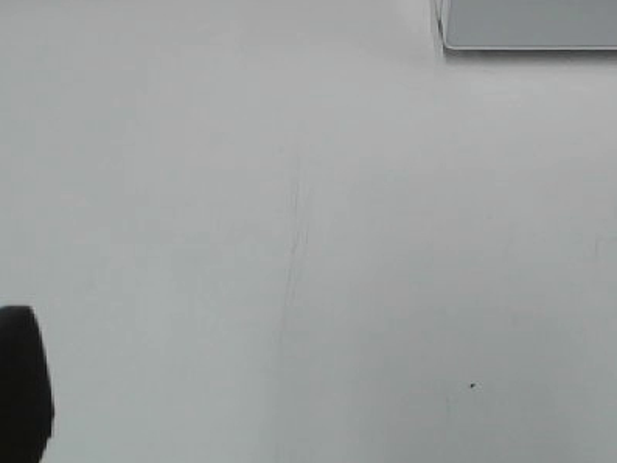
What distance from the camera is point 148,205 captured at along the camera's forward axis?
47.9 cm

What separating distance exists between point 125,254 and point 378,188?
0.156 meters

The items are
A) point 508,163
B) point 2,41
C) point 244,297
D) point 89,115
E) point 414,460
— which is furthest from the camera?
point 2,41

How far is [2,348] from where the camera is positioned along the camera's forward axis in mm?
111

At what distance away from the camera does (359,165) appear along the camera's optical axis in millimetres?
488

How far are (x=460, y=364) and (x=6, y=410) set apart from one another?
0.318 m

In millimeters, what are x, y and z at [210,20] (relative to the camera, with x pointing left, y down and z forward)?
(75, -161, 581)

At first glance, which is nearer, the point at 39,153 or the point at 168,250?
the point at 168,250

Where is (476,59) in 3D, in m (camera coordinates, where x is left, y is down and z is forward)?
(-0.121, -0.123, 0.537)

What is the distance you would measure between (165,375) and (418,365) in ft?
0.431

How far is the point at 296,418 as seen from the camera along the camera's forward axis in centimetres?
39.4

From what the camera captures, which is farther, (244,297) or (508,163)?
(508,163)

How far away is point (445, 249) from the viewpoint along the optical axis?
1.464 feet

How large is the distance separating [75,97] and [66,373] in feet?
0.688

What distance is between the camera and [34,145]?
51.4 centimetres

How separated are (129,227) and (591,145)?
0.295m

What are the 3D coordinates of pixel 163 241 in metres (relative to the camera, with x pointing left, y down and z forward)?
(0.085, 0.005, 0.462)

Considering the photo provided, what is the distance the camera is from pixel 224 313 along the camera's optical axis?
1.416 feet

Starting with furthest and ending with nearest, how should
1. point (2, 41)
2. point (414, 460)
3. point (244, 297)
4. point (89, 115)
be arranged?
point (2, 41)
point (89, 115)
point (244, 297)
point (414, 460)

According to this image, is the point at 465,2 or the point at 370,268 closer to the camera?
the point at 370,268

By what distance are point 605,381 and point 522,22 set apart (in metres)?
0.243

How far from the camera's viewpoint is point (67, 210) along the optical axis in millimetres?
480

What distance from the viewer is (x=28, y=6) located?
60.3 centimetres
